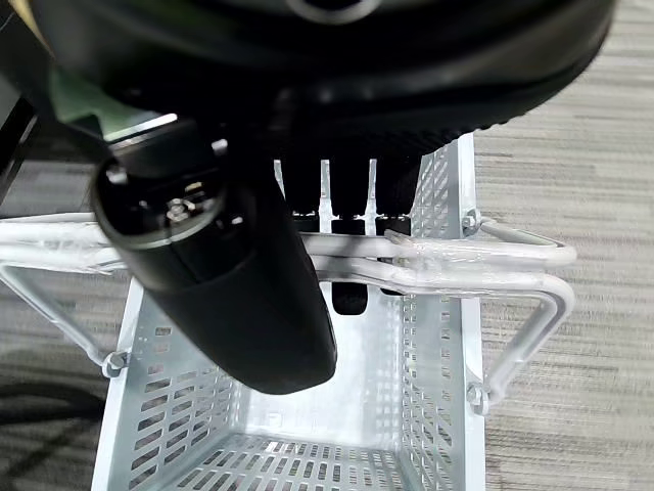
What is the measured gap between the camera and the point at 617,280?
2.085ft

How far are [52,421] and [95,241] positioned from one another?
0.800 metres

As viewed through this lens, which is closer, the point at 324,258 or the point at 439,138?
the point at 439,138

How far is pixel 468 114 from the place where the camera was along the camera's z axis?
0.202 ft

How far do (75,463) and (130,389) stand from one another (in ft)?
1.923

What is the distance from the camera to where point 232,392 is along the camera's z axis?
1.232ft

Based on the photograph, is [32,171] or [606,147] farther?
[32,171]

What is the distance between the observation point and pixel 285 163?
0.080 m

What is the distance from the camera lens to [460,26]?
1.90 inches

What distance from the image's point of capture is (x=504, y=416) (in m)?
0.563

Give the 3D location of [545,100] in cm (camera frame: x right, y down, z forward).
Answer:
(4.8, -3.4, 6.7)

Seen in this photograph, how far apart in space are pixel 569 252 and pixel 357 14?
0.344 feet

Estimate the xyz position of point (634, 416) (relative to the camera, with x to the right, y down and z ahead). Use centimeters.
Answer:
(55.1, 28.9, 54.2)

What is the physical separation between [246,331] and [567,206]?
0.875 meters

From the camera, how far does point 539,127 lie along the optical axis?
0.809 metres

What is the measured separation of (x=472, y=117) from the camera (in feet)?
0.206

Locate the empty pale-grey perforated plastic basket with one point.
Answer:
(295, 430)

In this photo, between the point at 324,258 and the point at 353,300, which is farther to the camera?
the point at 353,300
